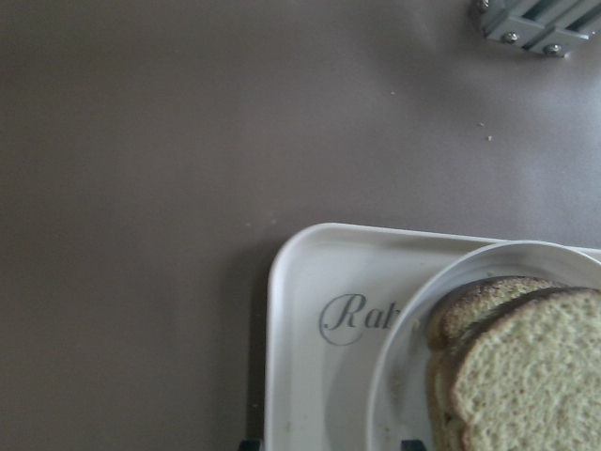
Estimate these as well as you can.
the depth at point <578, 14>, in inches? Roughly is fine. Approximately 10in.
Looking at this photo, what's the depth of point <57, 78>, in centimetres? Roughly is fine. 22cm from the camera.
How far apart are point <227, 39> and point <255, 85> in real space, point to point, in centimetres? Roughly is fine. I get 3cm.
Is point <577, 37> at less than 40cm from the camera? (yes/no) yes
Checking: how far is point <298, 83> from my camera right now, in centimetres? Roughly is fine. It's about 25cm away.
